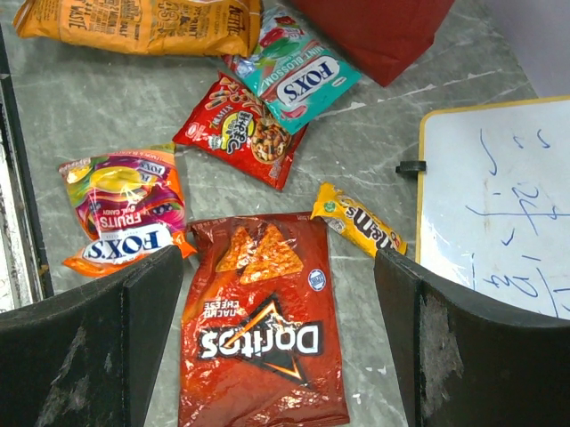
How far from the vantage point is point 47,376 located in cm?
6.4

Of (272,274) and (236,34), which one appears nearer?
(272,274)

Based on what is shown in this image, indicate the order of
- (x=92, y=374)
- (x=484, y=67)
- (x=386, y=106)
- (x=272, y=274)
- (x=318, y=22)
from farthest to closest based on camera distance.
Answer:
(x=484, y=67) > (x=386, y=106) > (x=318, y=22) > (x=272, y=274) > (x=92, y=374)

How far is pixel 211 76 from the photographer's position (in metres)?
0.47

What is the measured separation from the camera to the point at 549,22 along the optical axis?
0.49m

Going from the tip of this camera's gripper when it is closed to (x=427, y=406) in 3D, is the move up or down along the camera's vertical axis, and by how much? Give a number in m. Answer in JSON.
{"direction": "down", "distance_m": 0.038}

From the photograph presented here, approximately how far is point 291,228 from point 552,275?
0.27 m

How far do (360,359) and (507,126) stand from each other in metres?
0.32

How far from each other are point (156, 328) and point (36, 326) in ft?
0.20

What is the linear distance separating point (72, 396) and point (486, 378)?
0.279ft

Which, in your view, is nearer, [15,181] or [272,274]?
[272,274]

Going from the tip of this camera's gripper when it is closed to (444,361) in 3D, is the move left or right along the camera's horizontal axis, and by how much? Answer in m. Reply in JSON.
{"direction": "right", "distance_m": 0.041}

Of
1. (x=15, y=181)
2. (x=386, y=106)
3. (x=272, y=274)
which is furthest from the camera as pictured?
(x=386, y=106)

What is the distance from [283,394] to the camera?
357 mm

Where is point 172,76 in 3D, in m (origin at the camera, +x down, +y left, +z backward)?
(-0.180, 0.159, -0.463)

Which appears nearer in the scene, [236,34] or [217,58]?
[236,34]

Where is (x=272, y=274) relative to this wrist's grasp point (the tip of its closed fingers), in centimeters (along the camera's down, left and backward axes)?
(5.2, 1.8, -23.1)

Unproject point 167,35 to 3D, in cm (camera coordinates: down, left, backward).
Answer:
(-21.8, 15.4, -43.1)

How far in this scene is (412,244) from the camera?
444 mm

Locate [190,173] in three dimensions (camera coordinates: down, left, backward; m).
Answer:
(-0.046, 0.125, -0.431)

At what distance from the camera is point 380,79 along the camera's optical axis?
0.49 metres

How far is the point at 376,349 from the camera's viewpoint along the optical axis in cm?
40.5

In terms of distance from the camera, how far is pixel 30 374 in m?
0.06

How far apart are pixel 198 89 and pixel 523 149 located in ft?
1.33

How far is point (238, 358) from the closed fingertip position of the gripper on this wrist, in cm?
24.6

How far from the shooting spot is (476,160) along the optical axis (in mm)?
415

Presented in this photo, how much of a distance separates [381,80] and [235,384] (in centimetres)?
42.5
